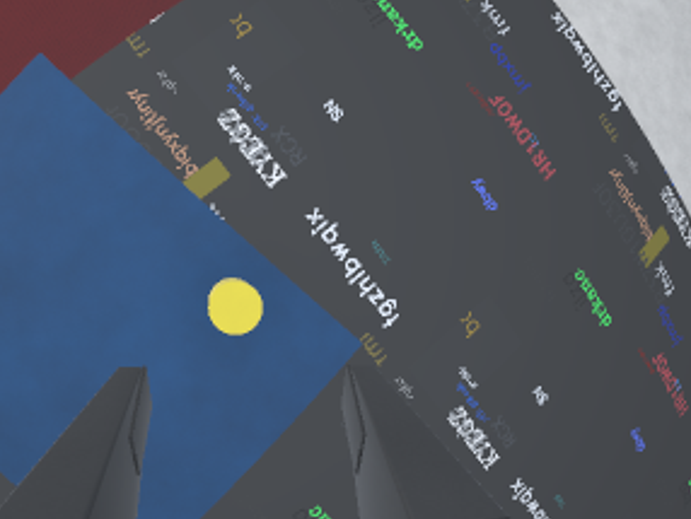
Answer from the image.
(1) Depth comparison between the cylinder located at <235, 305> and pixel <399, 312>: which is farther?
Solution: pixel <399, 312>
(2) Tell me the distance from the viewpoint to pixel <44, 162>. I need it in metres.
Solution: 0.339 m
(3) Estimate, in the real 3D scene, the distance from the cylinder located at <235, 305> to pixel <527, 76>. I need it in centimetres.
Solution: 28.6 cm
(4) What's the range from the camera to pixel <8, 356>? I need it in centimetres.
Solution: 33.6 cm
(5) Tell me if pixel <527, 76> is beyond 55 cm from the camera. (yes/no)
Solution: no
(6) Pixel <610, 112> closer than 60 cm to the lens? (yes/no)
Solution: yes
